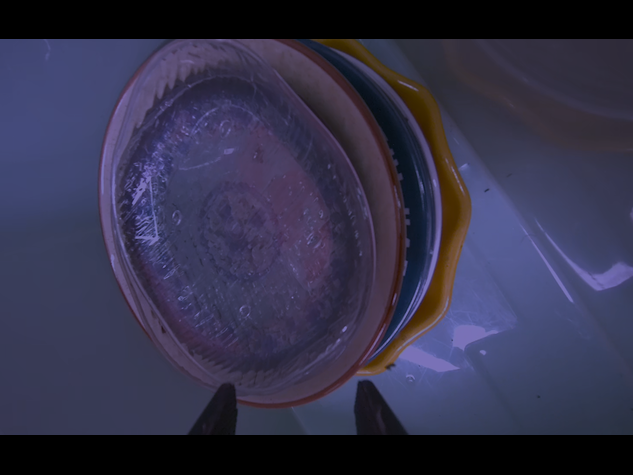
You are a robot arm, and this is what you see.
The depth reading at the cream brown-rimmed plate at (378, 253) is 128 mm.
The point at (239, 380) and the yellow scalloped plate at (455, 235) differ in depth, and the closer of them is the yellow scalloped plate at (455, 235).
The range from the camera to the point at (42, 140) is 139 mm.
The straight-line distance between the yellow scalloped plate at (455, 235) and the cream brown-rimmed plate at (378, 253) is 45 mm.
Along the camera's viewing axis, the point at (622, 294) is 153 mm out.
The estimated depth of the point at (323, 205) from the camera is 142 mm.
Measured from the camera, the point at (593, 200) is 149 mm away.
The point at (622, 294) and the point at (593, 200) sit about 46 mm from each other.
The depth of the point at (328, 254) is 146 mm.
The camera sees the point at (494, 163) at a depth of 159 mm.
